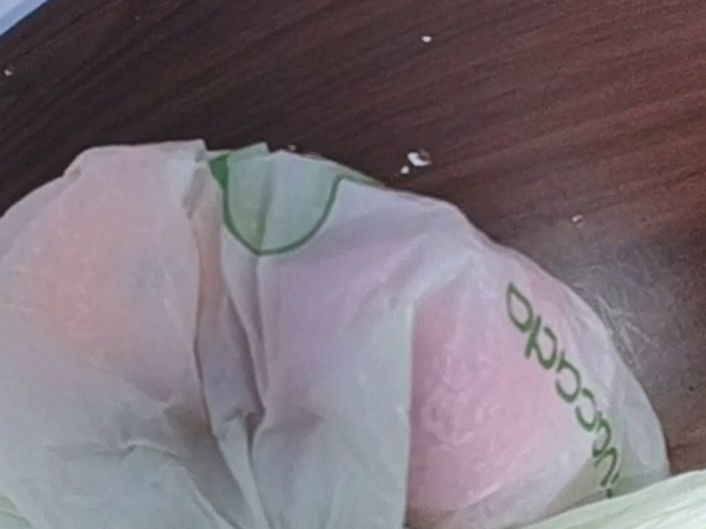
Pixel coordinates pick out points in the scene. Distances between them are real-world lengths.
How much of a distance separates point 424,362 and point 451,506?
32mm

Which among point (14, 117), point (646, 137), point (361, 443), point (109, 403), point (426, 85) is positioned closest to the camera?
point (361, 443)

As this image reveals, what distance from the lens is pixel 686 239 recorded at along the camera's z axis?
160 mm

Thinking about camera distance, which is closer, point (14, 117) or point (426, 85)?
point (426, 85)

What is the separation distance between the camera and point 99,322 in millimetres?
130

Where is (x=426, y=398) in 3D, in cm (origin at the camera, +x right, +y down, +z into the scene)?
(1.5, 2.6, 10.9)

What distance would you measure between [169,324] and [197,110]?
110mm

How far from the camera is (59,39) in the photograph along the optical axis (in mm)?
238

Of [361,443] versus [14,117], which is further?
[14,117]

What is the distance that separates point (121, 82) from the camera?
0.221 m

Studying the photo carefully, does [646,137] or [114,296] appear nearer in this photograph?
[114,296]

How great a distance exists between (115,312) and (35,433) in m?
0.036

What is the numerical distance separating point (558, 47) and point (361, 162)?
0.271 ft

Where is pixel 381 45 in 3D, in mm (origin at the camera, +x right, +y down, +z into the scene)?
(10, -80, 196)

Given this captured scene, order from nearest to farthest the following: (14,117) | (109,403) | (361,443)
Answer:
1. (361,443)
2. (109,403)
3. (14,117)

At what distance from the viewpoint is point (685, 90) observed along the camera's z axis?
0.554 ft

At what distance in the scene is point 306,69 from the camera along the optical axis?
0.201m

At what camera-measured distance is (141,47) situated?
0.731 ft

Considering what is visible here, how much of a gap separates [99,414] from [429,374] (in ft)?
0.255

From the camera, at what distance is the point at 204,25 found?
0.217 m

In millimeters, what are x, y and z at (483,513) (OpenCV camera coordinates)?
(28, 53, 111)

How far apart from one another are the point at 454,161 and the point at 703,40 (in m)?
0.109

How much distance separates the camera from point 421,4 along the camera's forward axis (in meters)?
0.197
